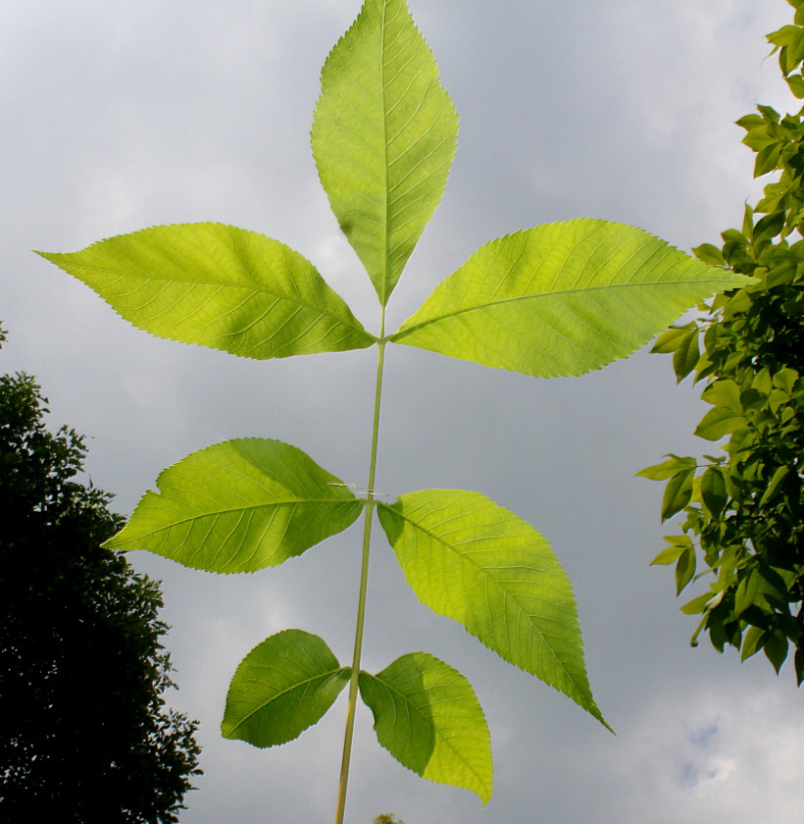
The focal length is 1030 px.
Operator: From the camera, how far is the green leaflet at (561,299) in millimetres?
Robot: 342
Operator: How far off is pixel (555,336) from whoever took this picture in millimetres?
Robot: 340
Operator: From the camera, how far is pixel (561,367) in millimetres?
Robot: 336
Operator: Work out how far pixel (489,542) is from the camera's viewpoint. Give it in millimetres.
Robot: 326
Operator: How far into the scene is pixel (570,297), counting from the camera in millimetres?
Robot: 341
